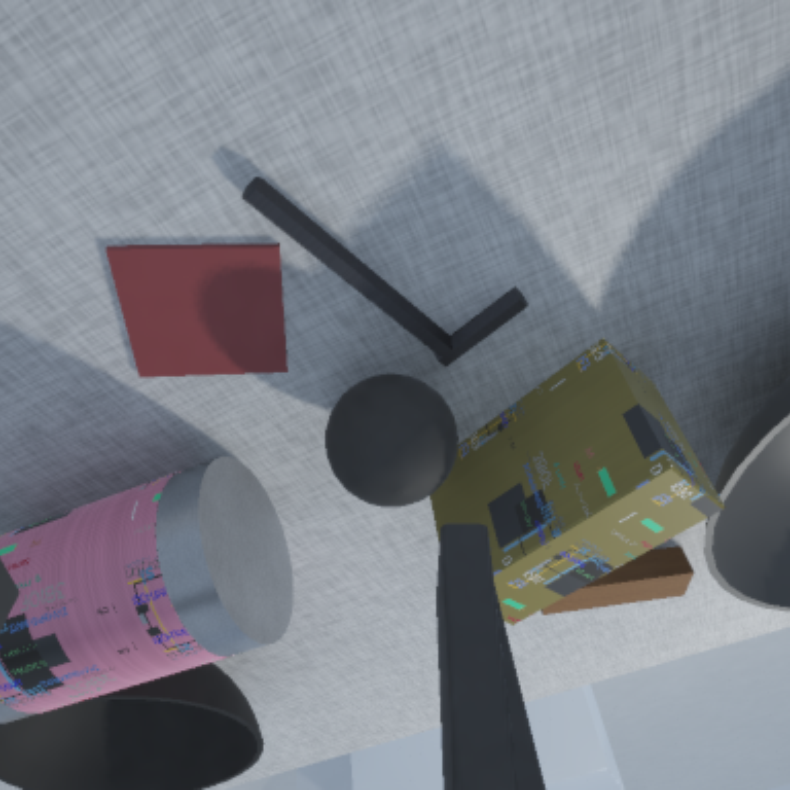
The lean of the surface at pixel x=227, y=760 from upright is 21°.
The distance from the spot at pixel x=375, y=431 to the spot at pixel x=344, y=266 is 2 inches.
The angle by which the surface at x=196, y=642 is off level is 6°.
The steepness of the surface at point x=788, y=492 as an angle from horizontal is 28°.
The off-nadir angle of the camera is 44°.
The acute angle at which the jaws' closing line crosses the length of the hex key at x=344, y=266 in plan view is 47°.
